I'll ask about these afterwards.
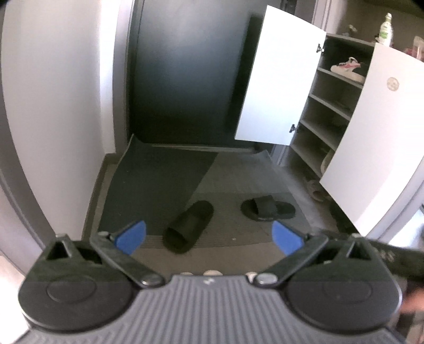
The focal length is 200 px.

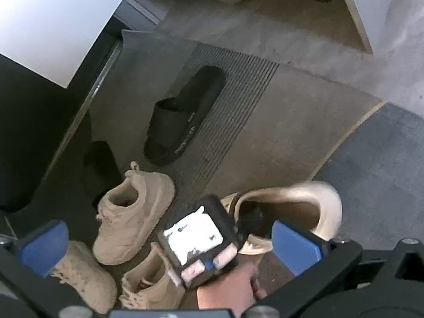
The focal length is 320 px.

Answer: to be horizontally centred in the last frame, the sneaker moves right.
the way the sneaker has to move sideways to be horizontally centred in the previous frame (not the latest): left.
